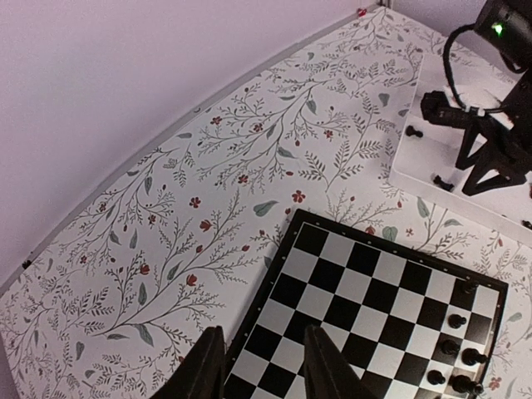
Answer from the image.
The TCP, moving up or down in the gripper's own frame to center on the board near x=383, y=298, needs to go 5.0 inches down.
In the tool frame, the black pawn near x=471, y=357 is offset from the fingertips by 8.6 inches right, 6.2 inches down and 2.1 inches forward.
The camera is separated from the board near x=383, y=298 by 10.6 inches.
